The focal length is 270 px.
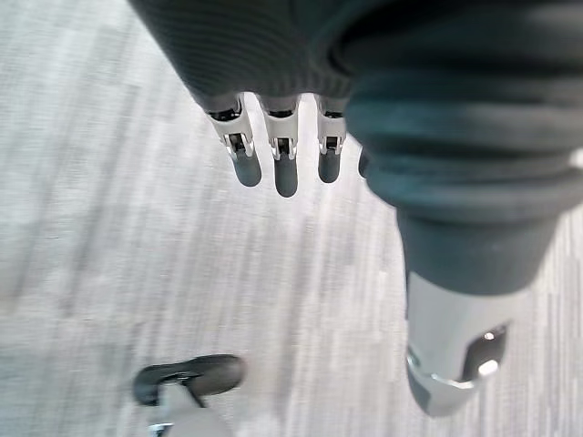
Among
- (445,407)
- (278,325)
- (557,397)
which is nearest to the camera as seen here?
(445,407)

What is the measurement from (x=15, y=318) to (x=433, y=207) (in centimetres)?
58.0

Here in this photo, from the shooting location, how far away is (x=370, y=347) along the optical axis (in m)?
0.653

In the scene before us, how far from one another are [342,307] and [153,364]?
386 mm

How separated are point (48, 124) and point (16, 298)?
0.914 ft

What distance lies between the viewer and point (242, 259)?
0.548m

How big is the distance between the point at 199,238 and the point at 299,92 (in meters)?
0.499

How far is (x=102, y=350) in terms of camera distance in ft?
1.446

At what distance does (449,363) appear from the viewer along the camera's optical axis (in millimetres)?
71

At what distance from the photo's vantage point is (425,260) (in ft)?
0.211

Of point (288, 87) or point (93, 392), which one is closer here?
point (288, 87)

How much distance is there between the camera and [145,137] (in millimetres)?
505

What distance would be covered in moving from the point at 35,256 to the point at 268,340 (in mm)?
409

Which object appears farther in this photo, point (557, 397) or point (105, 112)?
point (557, 397)

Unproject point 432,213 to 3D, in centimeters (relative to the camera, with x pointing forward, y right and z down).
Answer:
(5.7, 2.7, -0.3)

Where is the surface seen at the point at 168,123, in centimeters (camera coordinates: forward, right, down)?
(52.2, -24.8, -19.5)

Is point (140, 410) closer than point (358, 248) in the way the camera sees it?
Yes

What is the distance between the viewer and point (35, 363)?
0.403 meters

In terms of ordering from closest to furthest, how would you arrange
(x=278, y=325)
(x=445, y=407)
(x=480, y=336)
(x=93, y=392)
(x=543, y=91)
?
(x=543, y=91)
(x=480, y=336)
(x=445, y=407)
(x=93, y=392)
(x=278, y=325)

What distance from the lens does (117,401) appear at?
0.441 meters

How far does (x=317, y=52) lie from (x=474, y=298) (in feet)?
0.198

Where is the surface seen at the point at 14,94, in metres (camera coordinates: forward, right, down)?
(0.436, -0.460, -0.213)

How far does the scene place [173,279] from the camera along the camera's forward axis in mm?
496
